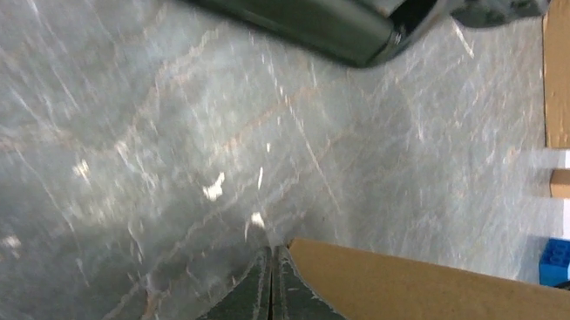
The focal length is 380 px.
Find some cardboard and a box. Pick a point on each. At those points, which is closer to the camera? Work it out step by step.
Cardboard: at (395, 293), depth ≈ 12.1 cm
Box: at (565, 177), depth ≈ 49.7 cm
Depths: 12.1 < 49.7
Answer: cardboard
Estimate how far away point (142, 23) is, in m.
0.116
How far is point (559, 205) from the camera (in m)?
0.561
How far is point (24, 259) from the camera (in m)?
0.101
